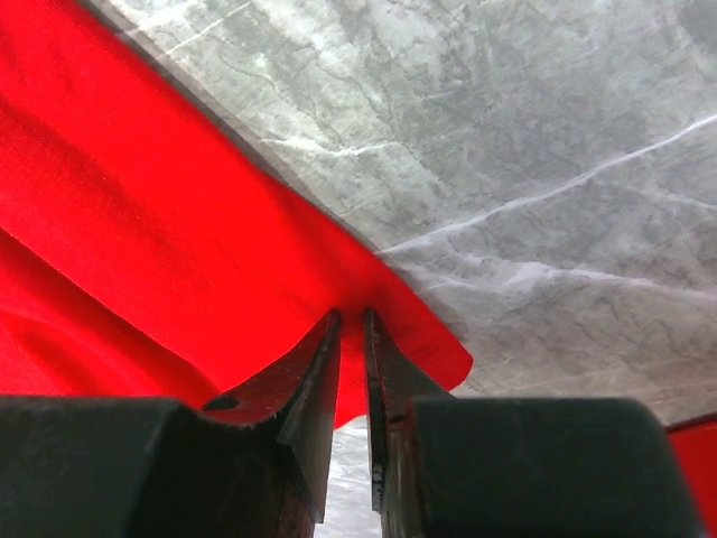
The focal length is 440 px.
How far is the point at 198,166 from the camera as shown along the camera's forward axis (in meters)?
0.11

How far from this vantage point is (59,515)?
0.03 meters

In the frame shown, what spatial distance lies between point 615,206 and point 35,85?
0.478 feet

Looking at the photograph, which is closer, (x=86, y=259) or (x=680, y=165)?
(x=680, y=165)

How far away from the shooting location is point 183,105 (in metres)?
0.10

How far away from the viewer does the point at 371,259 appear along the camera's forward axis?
5.20 inches

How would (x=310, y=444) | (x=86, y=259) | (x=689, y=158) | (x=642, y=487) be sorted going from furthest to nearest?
(x=86, y=259) → (x=689, y=158) → (x=310, y=444) → (x=642, y=487)

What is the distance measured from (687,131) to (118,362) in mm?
194

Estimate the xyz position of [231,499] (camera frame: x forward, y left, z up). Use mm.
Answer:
(49, 15, -26)

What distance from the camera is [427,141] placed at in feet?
0.35

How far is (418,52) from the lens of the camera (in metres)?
0.09

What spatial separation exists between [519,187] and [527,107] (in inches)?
0.85

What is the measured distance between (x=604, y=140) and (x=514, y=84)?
0.03 m

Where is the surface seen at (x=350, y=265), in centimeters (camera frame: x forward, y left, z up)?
(13.4, 0.5, 0.1)

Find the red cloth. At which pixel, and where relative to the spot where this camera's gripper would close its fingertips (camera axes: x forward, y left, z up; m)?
(168, 247), offset (-0.020, 0.053, 0.024)

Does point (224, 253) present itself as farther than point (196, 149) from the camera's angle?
Yes

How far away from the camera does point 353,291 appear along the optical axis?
14.0 cm

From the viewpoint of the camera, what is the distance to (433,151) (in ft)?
0.36
